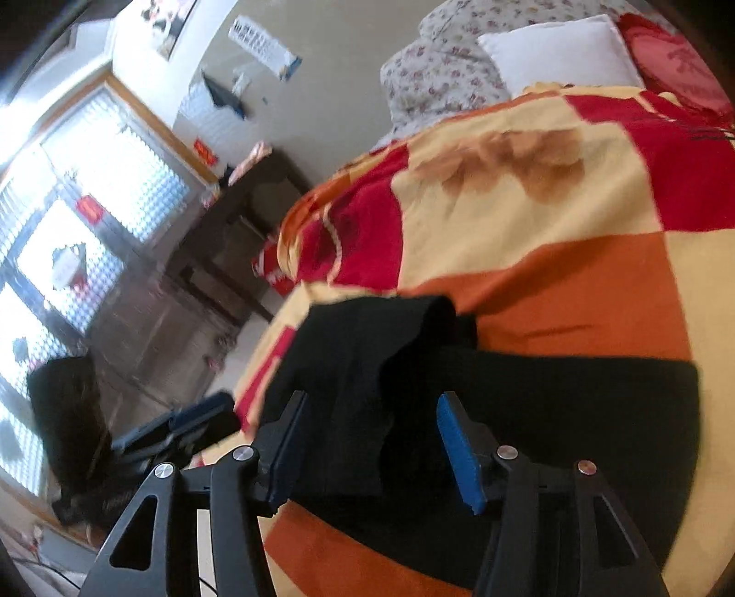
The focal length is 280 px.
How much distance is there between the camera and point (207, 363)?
80.48 inches

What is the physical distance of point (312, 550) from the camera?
0.159 metres

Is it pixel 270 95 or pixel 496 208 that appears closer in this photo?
pixel 496 208

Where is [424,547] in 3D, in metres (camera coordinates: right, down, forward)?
(0.031, 0.124, 0.120)

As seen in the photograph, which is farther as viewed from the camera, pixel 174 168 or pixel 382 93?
pixel 174 168

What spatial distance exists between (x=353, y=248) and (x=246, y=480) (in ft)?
1.100

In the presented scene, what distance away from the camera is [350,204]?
358mm

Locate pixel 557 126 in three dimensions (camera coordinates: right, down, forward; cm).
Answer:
(22.1, -23.3, 21.3)

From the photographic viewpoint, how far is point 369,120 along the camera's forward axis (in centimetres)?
108.0

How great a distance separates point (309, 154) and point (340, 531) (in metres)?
1.733

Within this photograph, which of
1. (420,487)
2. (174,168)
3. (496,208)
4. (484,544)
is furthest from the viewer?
(174,168)

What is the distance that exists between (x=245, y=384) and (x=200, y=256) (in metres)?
1.191

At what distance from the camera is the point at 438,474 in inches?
5.53

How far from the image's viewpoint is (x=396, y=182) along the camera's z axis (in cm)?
29.2

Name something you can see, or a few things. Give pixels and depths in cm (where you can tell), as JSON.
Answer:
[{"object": "pants", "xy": [573, 404], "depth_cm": 11.3}, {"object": "dark table", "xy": [238, 207]}]

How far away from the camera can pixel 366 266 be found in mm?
330

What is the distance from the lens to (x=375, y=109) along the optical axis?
100.7 cm

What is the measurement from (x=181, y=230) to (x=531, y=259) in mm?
2338
